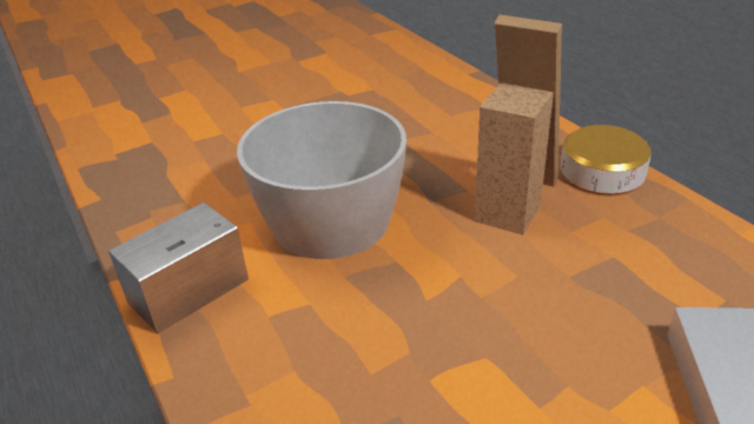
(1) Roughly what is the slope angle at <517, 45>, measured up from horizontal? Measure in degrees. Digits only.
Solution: 73
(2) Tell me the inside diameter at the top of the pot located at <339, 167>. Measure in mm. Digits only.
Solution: 142
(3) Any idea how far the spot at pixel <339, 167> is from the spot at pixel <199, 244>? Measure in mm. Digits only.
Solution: 194
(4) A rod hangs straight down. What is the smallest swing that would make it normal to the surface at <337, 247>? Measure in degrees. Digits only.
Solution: 74
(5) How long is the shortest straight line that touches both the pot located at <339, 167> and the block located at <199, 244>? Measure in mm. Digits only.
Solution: 33
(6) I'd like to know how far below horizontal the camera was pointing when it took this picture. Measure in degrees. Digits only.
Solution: 37
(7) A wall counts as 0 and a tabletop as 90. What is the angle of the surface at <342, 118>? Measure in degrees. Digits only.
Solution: 7
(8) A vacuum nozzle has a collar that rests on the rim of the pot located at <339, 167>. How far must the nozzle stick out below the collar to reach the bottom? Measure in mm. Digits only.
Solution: 88
